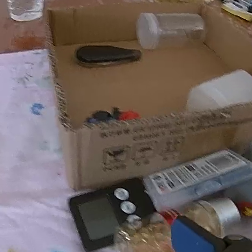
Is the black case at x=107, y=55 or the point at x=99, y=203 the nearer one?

the point at x=99, y=203

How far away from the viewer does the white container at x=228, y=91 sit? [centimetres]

29.8 cm

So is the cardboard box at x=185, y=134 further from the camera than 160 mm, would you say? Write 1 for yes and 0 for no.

1

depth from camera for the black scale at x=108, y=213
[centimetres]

23.7 cm

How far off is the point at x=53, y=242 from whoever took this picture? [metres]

0.220 m

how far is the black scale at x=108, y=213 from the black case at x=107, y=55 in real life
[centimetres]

21.5 cm

